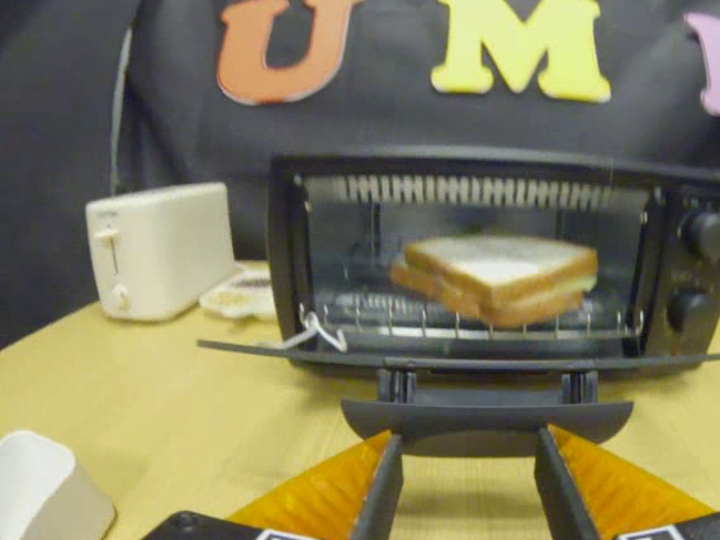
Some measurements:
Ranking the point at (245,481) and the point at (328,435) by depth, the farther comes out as the point at (328,435).
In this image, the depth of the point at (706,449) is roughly 0.160 m.
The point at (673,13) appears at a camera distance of 0.528 m.
